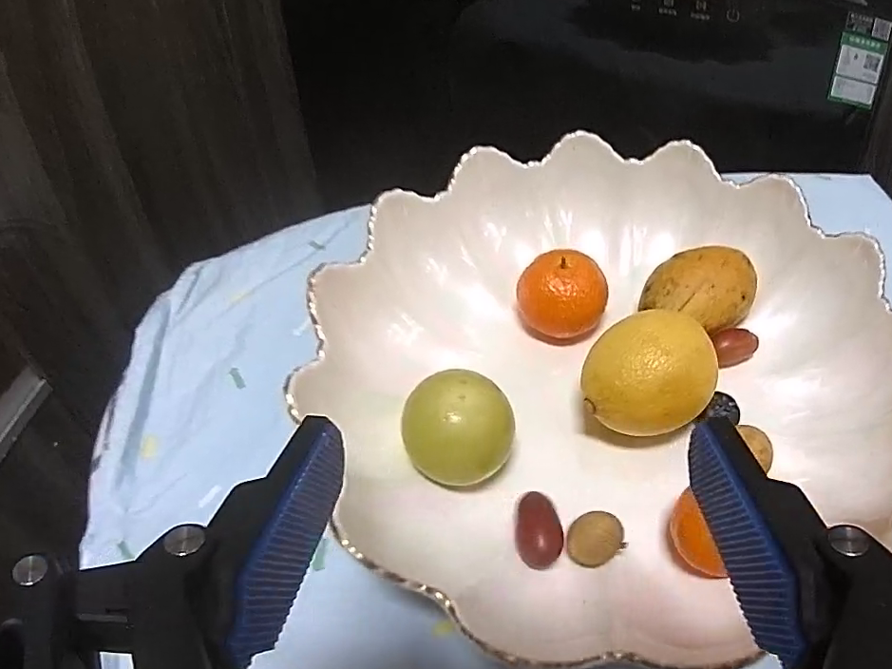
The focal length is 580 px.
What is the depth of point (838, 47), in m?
0.415
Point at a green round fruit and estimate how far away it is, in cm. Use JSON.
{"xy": [458, 428], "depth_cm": 22.0}
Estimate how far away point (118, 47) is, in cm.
38.8
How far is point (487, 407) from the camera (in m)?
0.227
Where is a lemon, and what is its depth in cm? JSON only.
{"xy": [648, 373], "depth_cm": 23.1}
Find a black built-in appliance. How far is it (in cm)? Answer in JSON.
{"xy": [578, 45], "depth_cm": 49.1}
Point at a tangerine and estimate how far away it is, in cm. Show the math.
Pixel: (563, 294)
Edge pixels: (558, 343), (565, 249)
Apparent span = √((565 − 558)² + (343 − 249)²) = 94 px
Physical span ≈ 4.7 cm
Depth = focal length × physical span ÷ apparent span = 580 × 4.7 ÷ 94 = 29.0 cm
